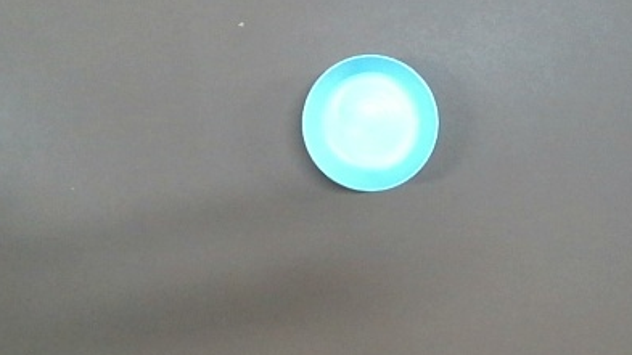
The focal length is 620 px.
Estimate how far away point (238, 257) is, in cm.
60.8
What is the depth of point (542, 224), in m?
0.596
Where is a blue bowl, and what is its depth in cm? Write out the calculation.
Position in the image: (369, 110)
Edges: (303, 122), (438, 122)
Size in pixels = 438 - 303 = 135 px
True size ≈ 12.4 cm
Distance = focal length * true size / size in pixels = 620 * 12.4 / 135 = 56.9 cm
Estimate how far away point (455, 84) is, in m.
0.584
